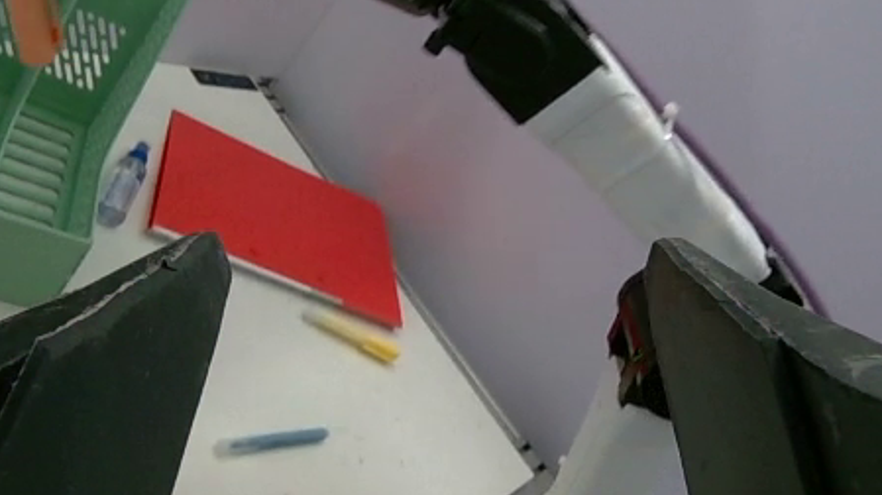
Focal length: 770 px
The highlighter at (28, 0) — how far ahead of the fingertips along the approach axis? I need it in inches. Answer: Approximately 6.8 inches.
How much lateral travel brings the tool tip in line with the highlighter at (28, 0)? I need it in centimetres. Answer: Around 17.6 centimetres to the left.
